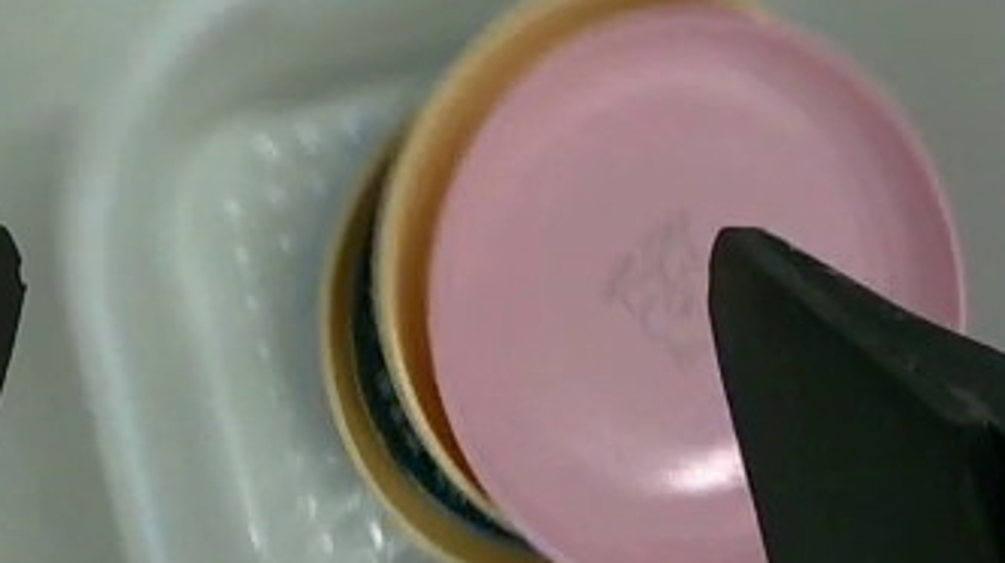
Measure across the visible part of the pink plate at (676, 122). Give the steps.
Physical size ≈ 20.0 cm
Opposite edges: (511, 519), (841, 55)
Size in the image = √((841 − 511)² + (519 − 55)²) = 569 px
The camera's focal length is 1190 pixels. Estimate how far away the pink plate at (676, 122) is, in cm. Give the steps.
Depth = focal length × physical size / size in the image = 1190 × 20.0 / 569 = 41.8 cm
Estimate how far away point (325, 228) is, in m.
0.45
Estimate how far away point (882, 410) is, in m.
0.10
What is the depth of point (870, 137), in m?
0.43
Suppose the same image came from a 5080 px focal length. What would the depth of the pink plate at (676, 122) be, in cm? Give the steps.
Depth = focal length × physical size / size in the image = 5080 × 20.0 / 569 = 178.6 cm
